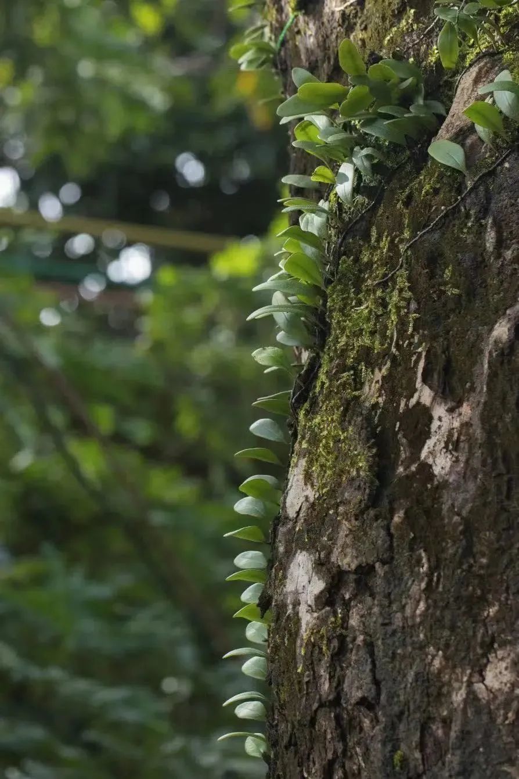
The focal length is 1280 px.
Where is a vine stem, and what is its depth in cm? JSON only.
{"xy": [366, 209], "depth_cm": 74.6}
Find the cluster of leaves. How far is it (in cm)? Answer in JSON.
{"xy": [303, 285], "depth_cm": 76.3}
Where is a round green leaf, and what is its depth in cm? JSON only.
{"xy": [278, 310], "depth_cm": 75.8}
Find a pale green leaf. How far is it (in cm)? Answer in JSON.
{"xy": [322, 93], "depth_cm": 74.4}
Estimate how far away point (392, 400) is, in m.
0.692
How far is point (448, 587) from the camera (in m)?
0.642
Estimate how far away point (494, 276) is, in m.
0.669
